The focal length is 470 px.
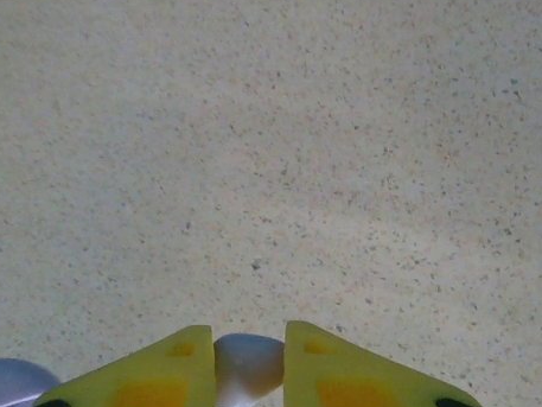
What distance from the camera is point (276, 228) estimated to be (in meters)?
0.344

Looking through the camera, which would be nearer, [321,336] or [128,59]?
[321,336]

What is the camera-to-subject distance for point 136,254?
369mm

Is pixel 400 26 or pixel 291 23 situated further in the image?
pixel 291 23

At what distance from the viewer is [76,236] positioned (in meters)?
0.388

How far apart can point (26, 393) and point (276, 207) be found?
9.68 inches

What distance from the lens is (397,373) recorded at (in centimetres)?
7.3

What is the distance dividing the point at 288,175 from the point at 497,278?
0.505ft

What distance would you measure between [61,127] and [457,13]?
354 mm

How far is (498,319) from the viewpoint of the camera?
294mm

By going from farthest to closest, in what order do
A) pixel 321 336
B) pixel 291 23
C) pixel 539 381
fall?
1. pixel 291 23
2. pixel 539 381
3. pixel 321 336

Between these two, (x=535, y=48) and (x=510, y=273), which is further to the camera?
(x=535, y=48)

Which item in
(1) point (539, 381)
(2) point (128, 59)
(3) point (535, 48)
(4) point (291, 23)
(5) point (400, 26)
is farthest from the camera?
(2) point (128, 59)

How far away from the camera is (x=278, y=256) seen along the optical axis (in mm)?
339

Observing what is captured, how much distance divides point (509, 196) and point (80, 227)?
32.9 cm

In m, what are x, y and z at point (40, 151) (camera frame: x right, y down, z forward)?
(-0.218, -0.049, 0.423)

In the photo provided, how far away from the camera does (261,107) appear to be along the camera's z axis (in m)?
0.373

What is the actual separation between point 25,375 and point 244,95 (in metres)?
0.296

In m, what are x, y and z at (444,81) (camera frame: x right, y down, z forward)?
(0.125, -0.089, 0.339)

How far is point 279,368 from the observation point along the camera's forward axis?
0.086m

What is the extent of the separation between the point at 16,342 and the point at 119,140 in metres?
0.190

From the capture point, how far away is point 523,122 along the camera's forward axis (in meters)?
0.317

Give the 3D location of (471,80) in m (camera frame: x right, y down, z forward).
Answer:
(0.142, -0.088, 0.334)
